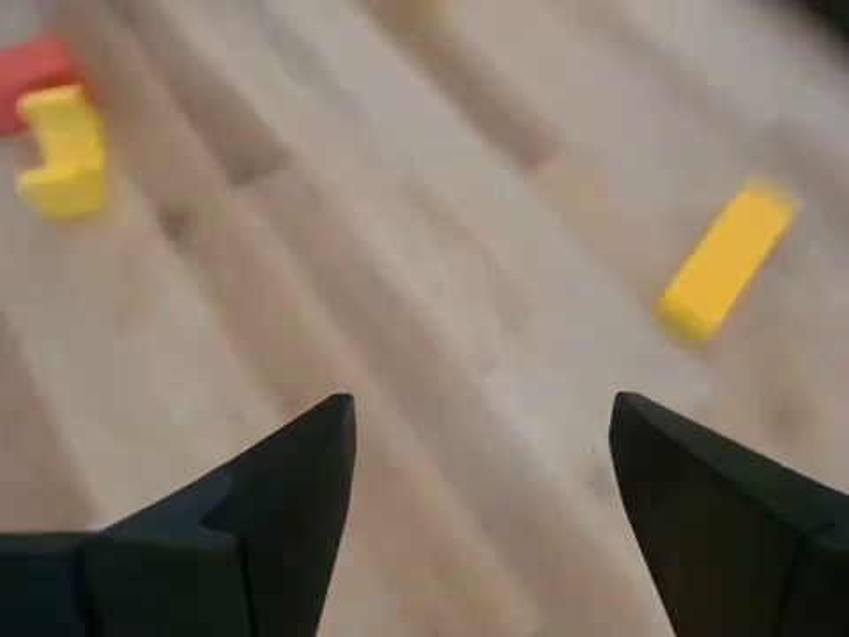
If crop_x is updated from the small yellow block @ (752,222)'s center x to the red block @ (29,68)'s center x, does the crop move toward the left or right? Left.
If this photo were mirrored left to right, would the red block @ (29,68) end up on the right half? Yes.
